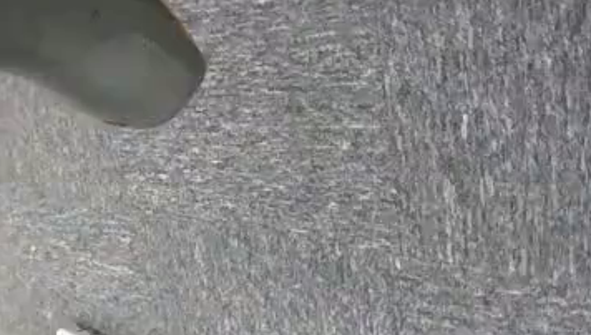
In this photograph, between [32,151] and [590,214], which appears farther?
[32,151]

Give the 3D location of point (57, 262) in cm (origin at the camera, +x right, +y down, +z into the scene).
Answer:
(-36.4, 14.5, 105.3)

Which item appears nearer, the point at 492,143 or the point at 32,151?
the point at 492,143

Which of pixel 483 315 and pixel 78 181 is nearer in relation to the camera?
pixel 483 315

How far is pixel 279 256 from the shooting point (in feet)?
2.49

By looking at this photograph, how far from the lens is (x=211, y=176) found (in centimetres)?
78.8

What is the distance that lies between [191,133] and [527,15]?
37.4 cm

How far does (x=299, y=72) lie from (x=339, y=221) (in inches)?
5.69

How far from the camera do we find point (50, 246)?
105.4 cm

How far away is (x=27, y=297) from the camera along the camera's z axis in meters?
1.15

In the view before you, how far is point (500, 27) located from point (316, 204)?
0.24 meters

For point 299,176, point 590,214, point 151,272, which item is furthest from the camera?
point 151,272

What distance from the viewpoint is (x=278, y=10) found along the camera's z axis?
67.0 centimetres

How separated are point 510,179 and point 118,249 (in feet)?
1.80

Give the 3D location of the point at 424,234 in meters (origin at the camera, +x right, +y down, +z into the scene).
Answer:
(0.109, 0.060, 0.641)

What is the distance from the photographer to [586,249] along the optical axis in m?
0.56

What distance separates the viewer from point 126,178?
88.5cm

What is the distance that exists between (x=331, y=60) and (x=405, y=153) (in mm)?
104

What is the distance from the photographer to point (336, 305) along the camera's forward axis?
2.388ft

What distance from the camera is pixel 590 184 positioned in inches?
21.39

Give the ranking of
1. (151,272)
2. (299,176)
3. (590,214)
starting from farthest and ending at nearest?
(151,272) > (299,176) > (590,214)

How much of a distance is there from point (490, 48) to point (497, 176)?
0.10 meters

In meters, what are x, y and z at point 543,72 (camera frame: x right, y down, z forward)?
(0.172, -0.065, 0.543)
